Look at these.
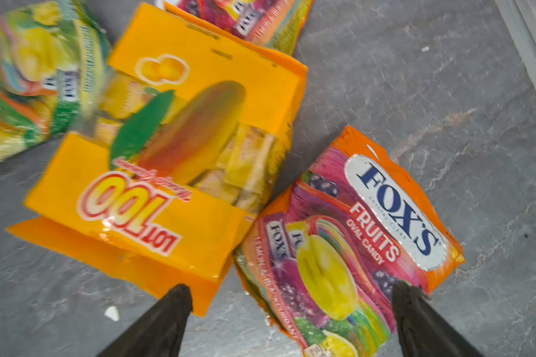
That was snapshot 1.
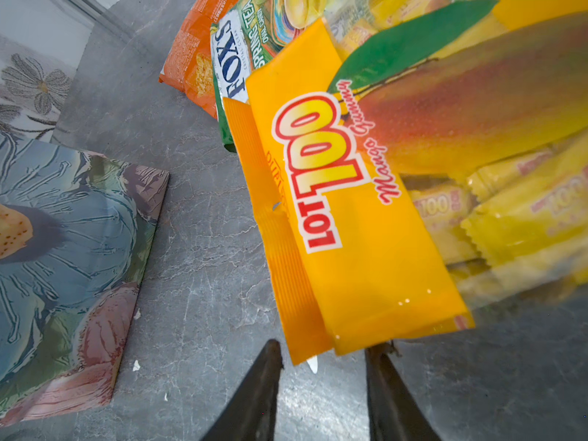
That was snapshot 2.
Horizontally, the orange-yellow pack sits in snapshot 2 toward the right.
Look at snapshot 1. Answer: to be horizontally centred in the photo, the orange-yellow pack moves right.
